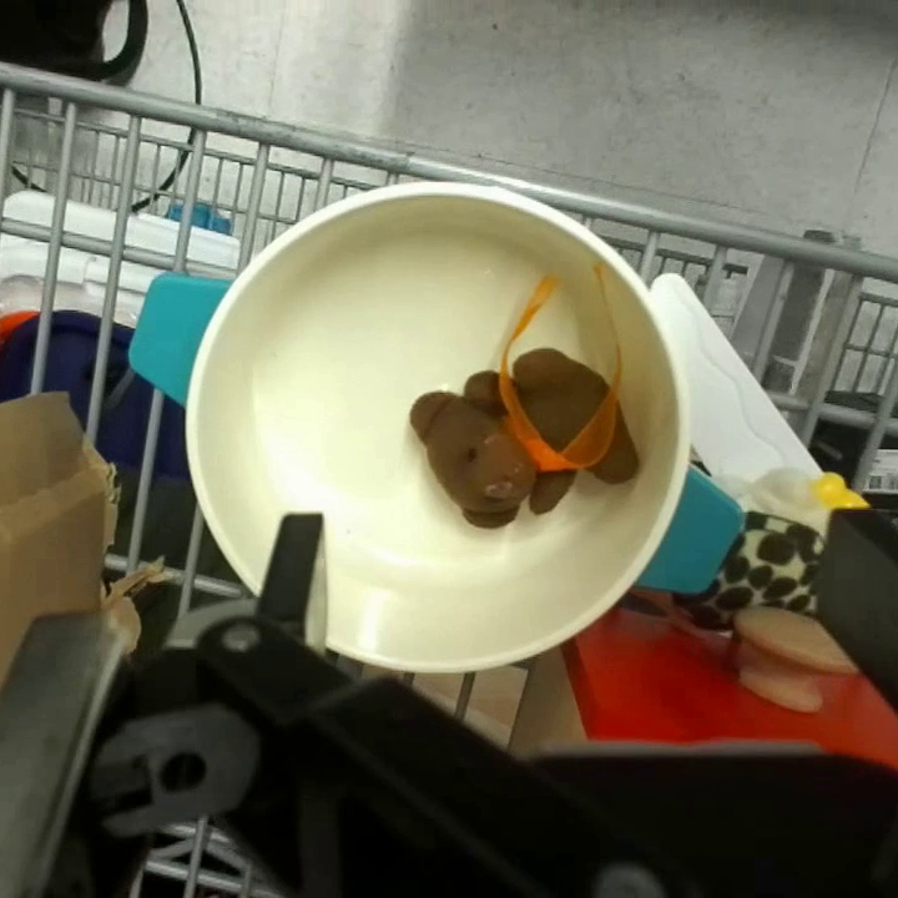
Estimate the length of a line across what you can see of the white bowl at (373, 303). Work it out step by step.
True span ≈ 12.3 cm
Edges: (240, 276), (639, 573)
Apparent span = √((639 − 240)² + (573 − 276)²) = 497 px
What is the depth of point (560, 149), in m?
0.962
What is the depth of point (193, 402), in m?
0.229
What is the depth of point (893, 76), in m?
0.915
